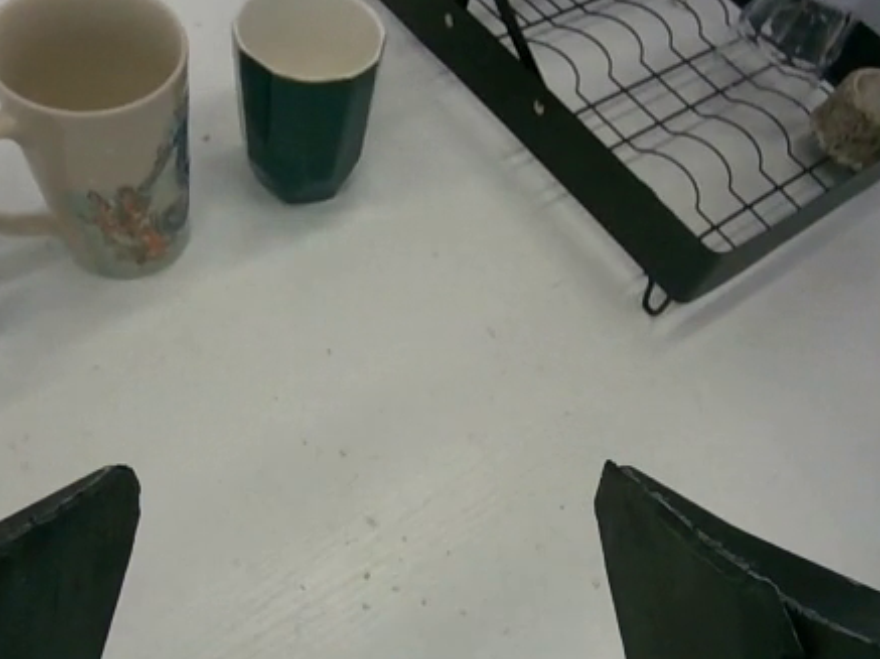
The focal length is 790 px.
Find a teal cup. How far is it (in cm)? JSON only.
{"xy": [307, 89], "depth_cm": 41.5}
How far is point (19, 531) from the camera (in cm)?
10.4
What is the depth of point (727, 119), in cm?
58.7
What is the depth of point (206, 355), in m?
0.449
